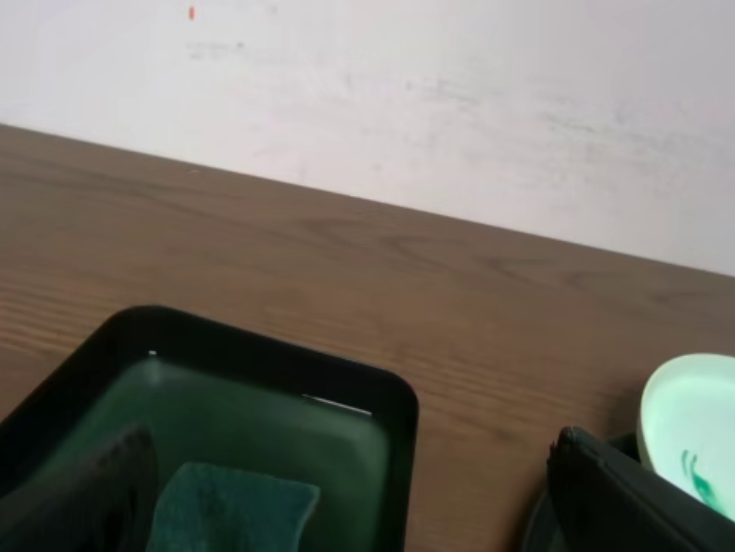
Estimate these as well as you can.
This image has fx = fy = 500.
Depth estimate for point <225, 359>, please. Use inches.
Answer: 12.0 in
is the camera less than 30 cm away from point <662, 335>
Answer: Nope
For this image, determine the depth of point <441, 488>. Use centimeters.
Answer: 28.6 cm
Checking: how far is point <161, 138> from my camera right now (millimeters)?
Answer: 573 mm
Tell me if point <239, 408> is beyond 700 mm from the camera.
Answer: Nope
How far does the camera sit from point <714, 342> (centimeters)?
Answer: 49.8 cm
